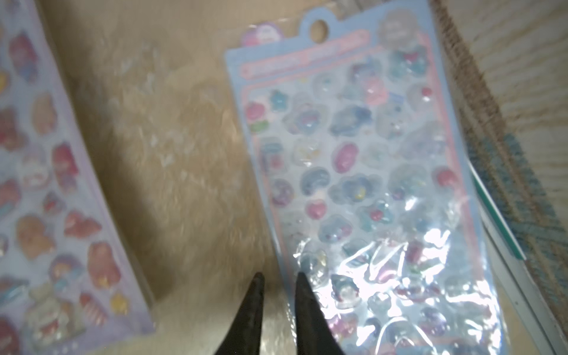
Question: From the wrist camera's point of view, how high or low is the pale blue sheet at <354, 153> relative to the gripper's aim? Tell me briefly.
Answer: Should be 5.5 centimeters up.

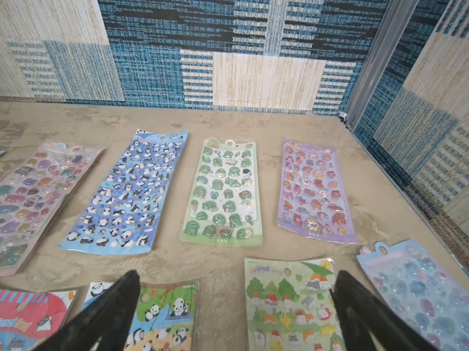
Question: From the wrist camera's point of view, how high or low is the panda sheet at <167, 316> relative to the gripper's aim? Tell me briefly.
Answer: Should be 9.8 centimeters down.

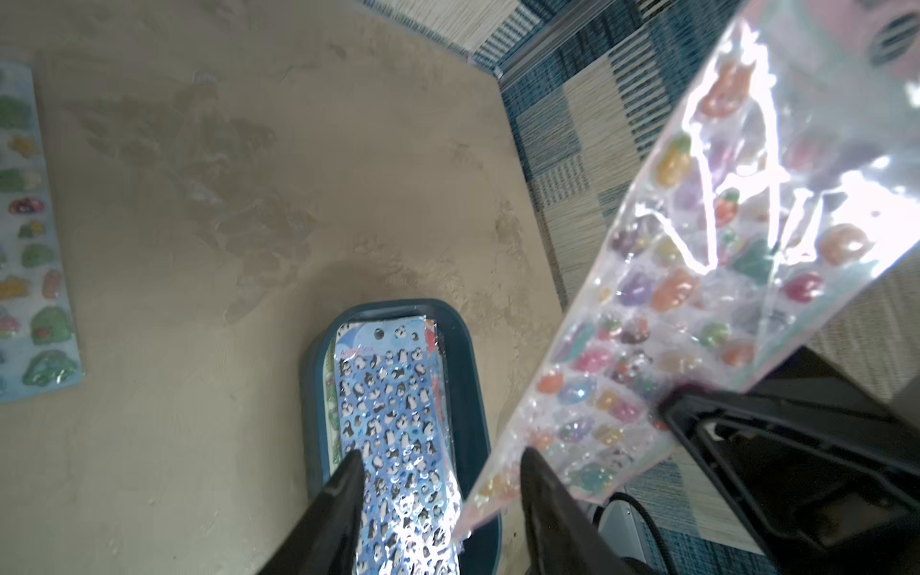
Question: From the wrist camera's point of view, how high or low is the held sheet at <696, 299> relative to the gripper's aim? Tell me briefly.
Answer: Should be 3.4 centimeters up.

